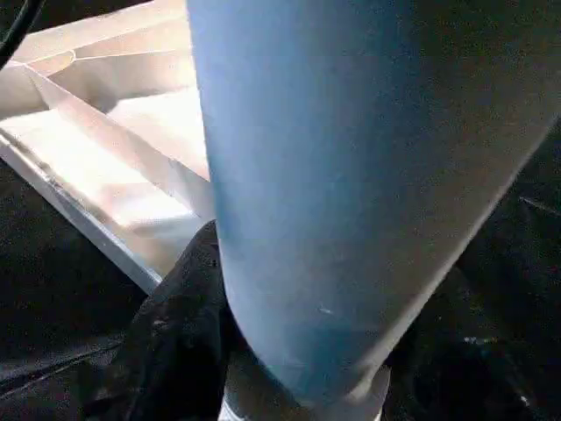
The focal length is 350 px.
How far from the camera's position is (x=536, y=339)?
0.553 feet

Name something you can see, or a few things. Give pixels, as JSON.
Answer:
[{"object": "leg", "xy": [333, 174]}]
